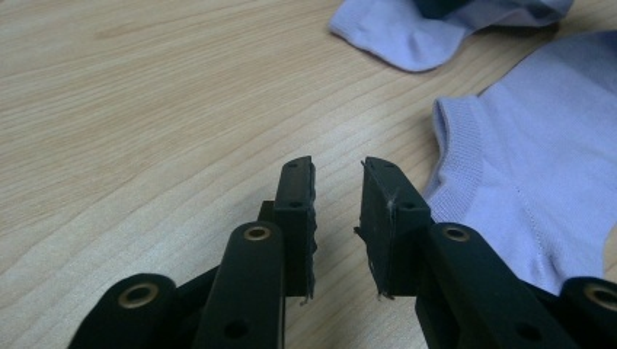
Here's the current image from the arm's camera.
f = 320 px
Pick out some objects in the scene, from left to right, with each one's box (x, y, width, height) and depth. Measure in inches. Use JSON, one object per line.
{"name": "light purple sock", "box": [329, 0, 243, 71], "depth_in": 7.2}
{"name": "light purple sock", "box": [425, 32, 192, 262], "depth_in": 5.7}

